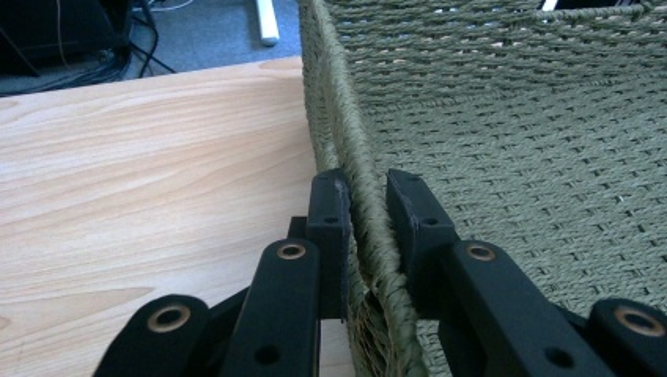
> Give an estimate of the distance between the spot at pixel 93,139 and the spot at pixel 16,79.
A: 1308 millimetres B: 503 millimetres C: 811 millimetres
A: 1308 millimetres
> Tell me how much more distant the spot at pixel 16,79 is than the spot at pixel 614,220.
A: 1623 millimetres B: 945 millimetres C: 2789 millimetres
B: 945 millimetres
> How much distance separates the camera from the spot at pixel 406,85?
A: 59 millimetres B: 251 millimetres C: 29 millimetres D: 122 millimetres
B: 251 millimetres
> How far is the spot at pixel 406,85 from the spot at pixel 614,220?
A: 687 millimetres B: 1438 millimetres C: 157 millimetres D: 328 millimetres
C: 157 millimetres
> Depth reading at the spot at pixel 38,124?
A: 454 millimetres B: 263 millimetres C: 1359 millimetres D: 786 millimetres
B: 263 millimetres
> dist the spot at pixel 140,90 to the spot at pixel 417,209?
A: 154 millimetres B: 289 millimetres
B: 289 millimetres
